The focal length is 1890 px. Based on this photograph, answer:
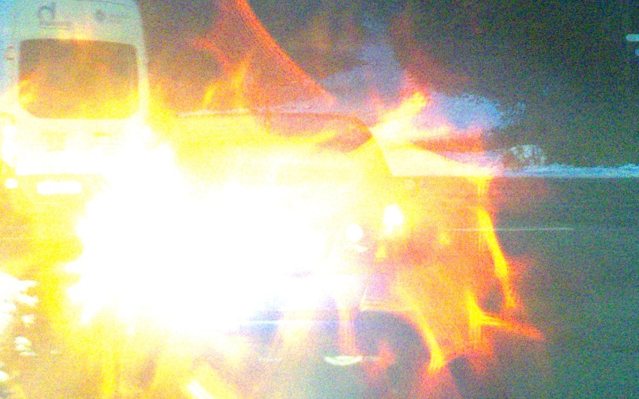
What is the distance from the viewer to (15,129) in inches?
759

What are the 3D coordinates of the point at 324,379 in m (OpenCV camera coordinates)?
(0.02, 0.91, 9.58)

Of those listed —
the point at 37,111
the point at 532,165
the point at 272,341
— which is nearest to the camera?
the point at 272,341

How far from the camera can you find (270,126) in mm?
9593

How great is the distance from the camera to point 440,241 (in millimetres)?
9582

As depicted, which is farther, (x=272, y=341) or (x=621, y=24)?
(x=621, y=24)

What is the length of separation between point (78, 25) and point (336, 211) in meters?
10.2

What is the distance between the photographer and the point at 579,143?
40872mm

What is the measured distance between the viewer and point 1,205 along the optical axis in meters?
19.6

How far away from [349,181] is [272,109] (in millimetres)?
532

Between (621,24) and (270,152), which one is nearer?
(270,152)

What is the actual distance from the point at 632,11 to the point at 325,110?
42.0 m

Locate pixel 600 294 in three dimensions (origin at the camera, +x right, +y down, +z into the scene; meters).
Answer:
(2.27, 0.77, 15.33)

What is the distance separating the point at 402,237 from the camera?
9595 mm

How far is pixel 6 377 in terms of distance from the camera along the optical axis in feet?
34.2

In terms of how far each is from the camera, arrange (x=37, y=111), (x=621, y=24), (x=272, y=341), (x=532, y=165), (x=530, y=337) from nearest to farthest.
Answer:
(x=272, y=341) → (x=530, y=337) → (x=37, y=111) → (x=532, y=165) → (x=621, y=24)

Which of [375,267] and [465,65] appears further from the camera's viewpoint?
[465,65]

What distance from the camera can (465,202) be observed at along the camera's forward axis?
942 centimetres

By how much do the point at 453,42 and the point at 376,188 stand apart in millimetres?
44520

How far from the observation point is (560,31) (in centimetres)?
5630

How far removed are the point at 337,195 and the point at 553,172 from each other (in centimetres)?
3037

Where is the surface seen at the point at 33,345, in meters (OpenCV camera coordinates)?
(-1.78, 0.90, 11.82)

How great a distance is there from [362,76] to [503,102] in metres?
45.1
